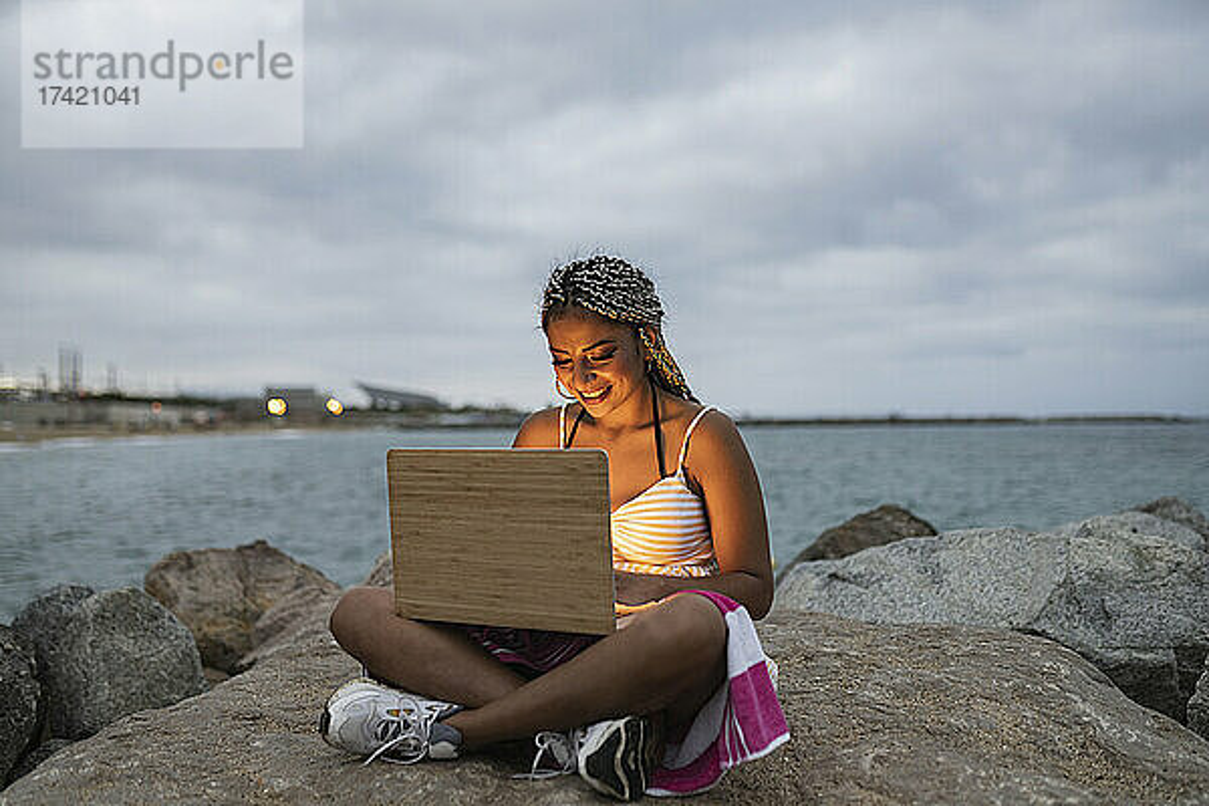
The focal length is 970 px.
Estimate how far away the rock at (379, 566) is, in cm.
707.4
